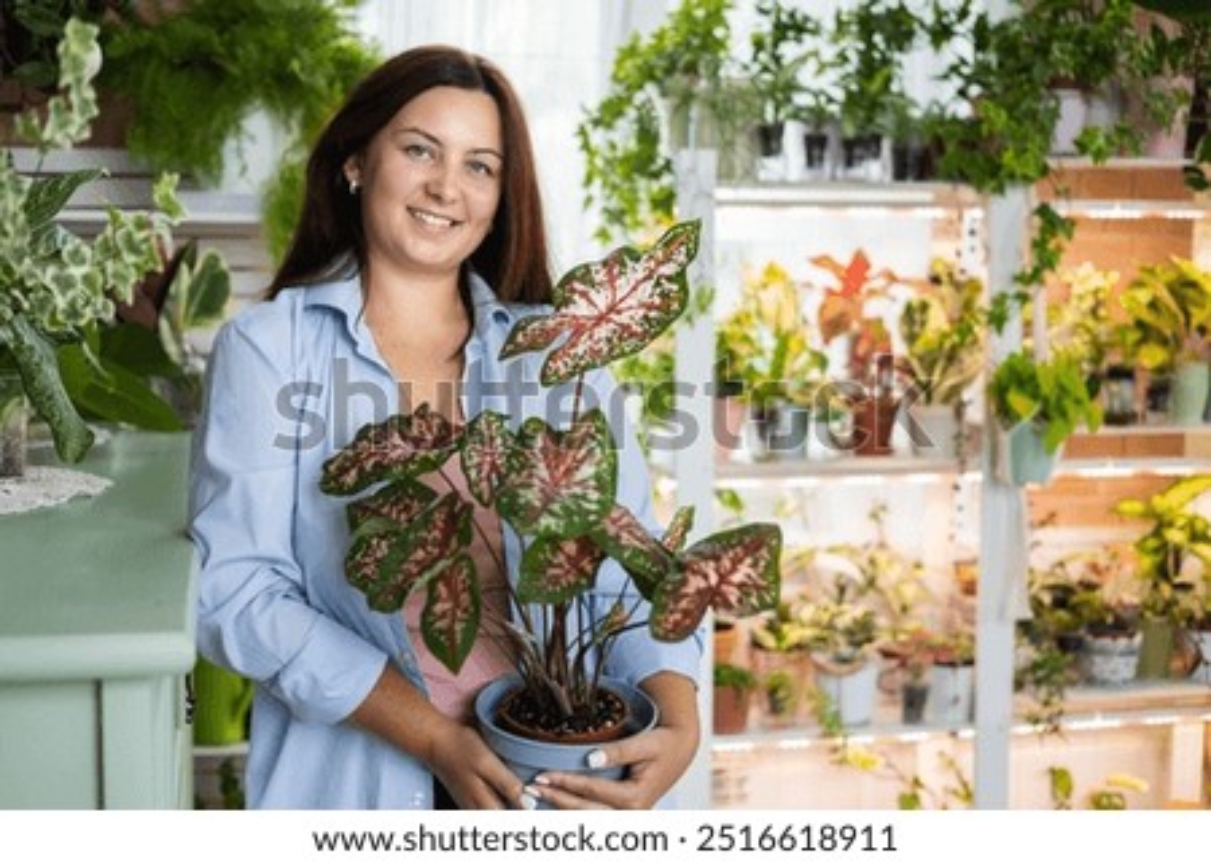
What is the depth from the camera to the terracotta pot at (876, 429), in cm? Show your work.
Edge pixels: (876, 397), (876, 456)
True size across the view ≈ 11.7 cm
Size in the image = 456 - 397 = 59 px
Focal length ≈ 1730 px
Distance from the camera = focal length * true size / size in the image = 1730 * 11.7 / 59 = 343.1 cm
